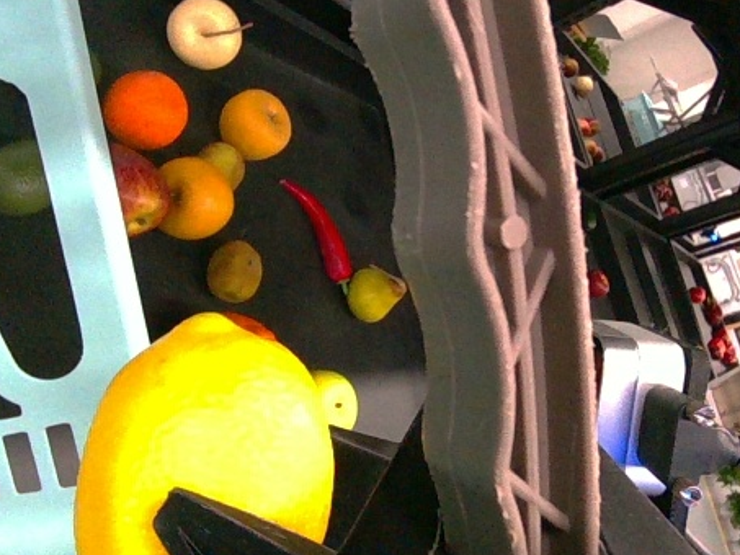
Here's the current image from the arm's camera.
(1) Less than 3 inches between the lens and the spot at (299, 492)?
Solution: No.
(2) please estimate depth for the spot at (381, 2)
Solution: Maybe 67 millimetres.
